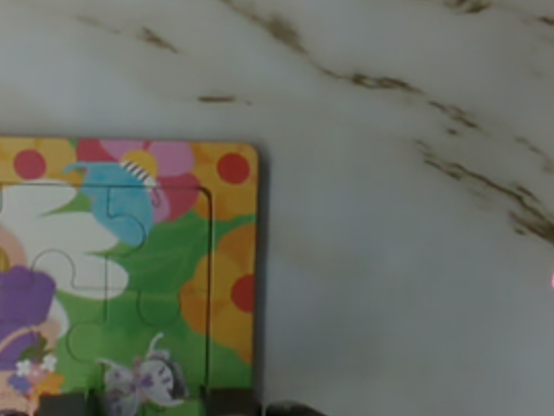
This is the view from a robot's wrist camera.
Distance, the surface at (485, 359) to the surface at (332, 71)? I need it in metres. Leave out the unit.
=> 0.094
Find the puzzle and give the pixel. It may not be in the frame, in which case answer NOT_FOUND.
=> (3, 309)
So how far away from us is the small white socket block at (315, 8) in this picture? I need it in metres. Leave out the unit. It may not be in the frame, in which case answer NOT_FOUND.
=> NOT_FOUND
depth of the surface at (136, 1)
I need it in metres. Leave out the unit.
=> 0.264
